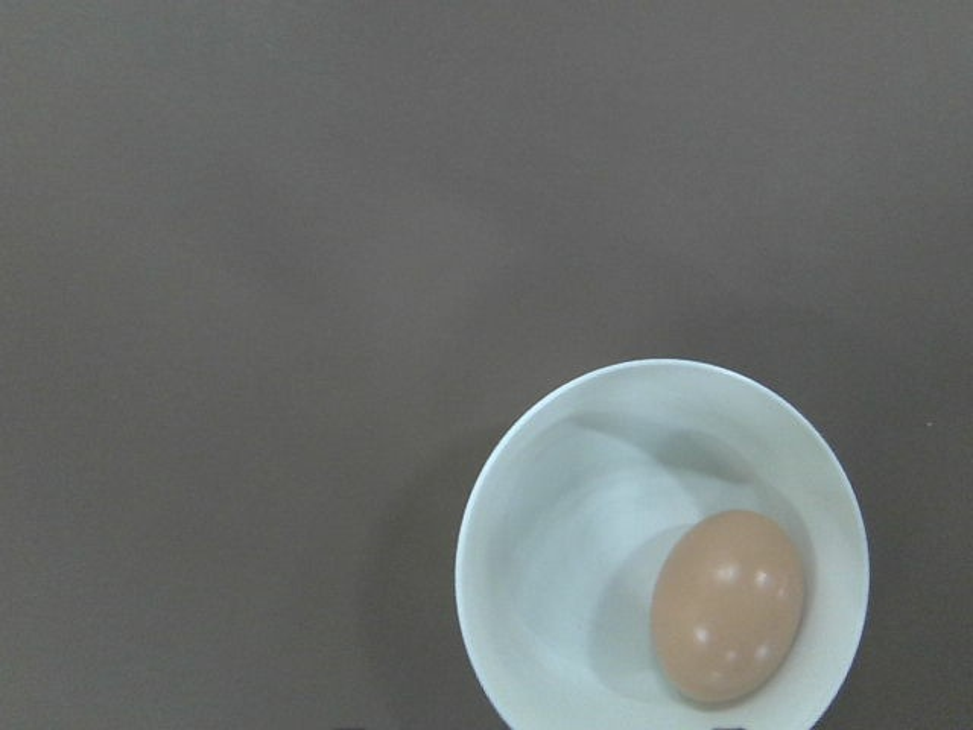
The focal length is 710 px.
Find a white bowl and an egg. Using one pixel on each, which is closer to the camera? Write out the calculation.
White bowl: pixel (643, 447), depth ≈ 24.7 cm
Egg: pixel (727, 596), depth ≈ 21.1 cm
Compare the depths: 21.1 < 24.7
Closer: egg
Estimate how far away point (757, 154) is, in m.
0.27
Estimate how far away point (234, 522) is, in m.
0.24
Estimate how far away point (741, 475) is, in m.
0.24
